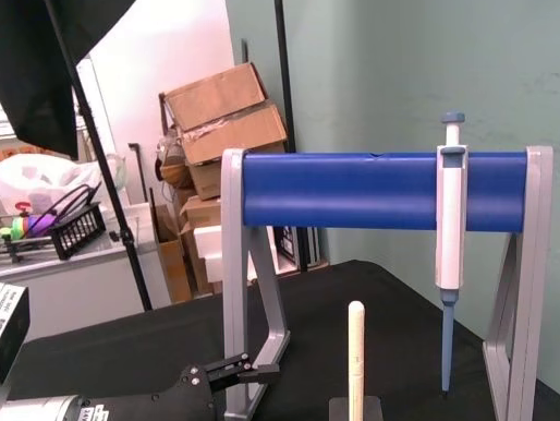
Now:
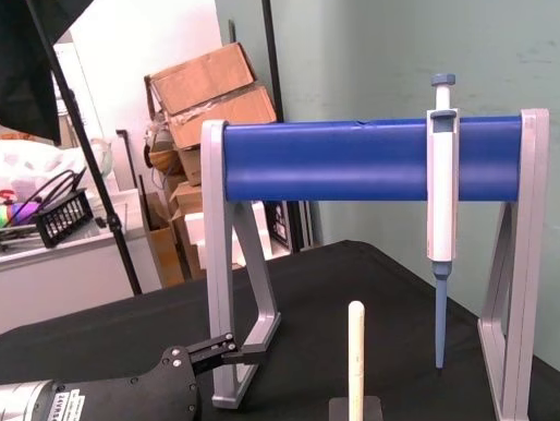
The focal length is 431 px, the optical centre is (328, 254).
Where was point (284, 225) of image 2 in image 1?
[292, 240]
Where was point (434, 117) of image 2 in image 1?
[444, 153]
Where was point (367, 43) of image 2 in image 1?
[377, 67]
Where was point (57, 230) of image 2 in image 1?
[71, 243]
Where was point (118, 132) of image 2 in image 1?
[130, 145]
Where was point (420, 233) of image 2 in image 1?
[426, 253]
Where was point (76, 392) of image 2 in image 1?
[101, 407]
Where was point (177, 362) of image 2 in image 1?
[195, 380]
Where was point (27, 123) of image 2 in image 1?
[47, 139]
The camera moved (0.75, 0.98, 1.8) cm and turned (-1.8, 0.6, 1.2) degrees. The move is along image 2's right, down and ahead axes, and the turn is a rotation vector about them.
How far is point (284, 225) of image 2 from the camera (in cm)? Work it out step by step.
Match in image 1: (292, 240)
Lens distortion: small
Without the rotation = (292, 240) rotated by (1.8, -0.6, -1.2) degrees = (287, 227)
Disparity in x = 287 - 284 = 3 px, too small to triangulate
Depth: about 169.8 cm
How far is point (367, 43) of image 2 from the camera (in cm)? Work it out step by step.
Match in image 1: (377, 67)
Lens distortion: small
Without the rotation = (377, 67) rotated by (1.8, -0.6, -1.2) degrees = (369, 50)
Disparity in y = 50 - 43 = 7 px, too small to triangulate
Depth: about 110.6 cm
